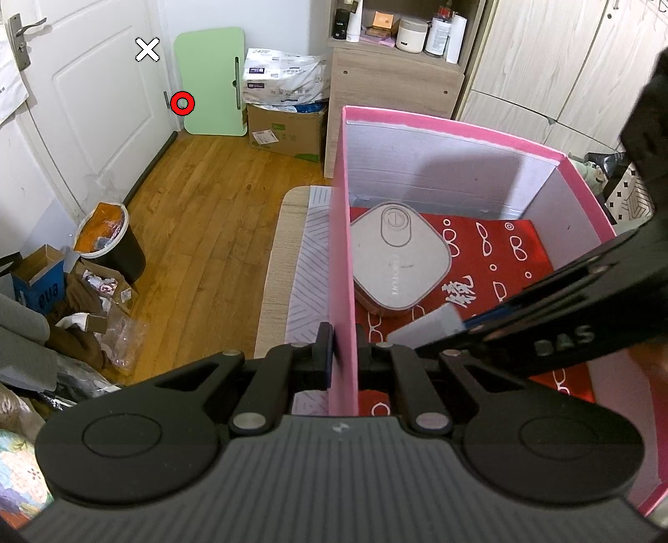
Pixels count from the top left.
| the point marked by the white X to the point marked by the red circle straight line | 402 mm |
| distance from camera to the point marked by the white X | 972 mm |
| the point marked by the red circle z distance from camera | 1351 mm |
